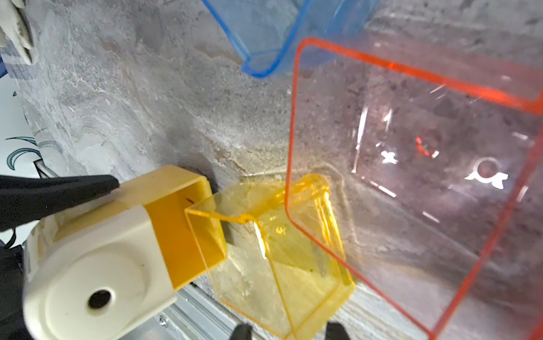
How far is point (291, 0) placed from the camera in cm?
10.2

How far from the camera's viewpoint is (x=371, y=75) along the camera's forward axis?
0.092 meters

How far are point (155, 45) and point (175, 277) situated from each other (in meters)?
0.109

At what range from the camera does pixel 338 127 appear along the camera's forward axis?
10.7 cm

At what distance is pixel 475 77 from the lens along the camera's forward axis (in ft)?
0.241

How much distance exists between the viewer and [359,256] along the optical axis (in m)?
0.122

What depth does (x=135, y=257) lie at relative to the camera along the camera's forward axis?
14.3cm

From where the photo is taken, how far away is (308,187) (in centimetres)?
11.7

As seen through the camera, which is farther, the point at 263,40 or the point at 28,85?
the point at 28,85

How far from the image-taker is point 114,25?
7.82 inches

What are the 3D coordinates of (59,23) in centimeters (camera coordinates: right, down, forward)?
(-16.7, -10.9, 26.7)

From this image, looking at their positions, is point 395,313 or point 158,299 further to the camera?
point 158,299

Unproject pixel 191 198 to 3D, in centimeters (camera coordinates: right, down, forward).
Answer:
(-3.9, 1.3, 16.5)

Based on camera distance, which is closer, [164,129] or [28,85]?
[164,129]

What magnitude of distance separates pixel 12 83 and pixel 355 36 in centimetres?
60.9

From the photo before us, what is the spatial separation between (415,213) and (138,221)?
0.109 meters

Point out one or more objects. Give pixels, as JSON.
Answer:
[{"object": "yellow tray", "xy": [268, 286]}]

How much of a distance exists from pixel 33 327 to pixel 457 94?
0.160 metres
